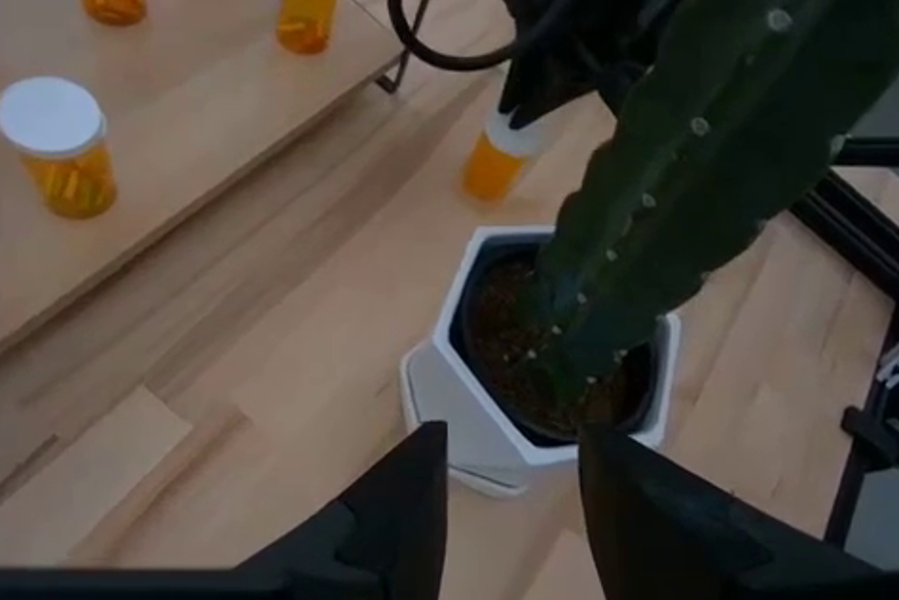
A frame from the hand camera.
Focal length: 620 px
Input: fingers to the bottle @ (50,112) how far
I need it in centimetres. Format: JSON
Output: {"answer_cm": 31.5}
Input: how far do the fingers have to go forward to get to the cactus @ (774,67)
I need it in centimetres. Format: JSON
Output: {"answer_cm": 7.9}
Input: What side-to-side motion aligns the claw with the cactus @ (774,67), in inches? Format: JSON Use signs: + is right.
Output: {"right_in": 2.8}
